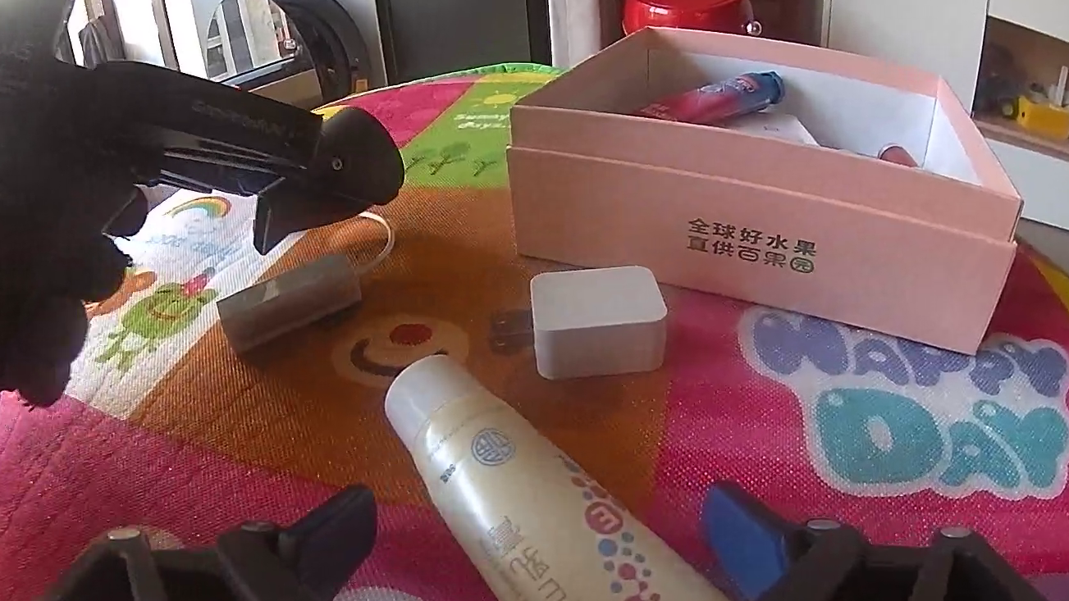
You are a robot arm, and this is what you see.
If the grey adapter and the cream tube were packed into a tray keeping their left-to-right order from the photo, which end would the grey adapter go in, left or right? Left
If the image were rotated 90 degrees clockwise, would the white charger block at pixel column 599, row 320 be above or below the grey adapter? Below
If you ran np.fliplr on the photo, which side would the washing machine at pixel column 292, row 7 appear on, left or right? Right
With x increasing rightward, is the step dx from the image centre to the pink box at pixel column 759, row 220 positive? Yes
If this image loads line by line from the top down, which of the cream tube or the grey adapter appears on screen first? The grey adapter
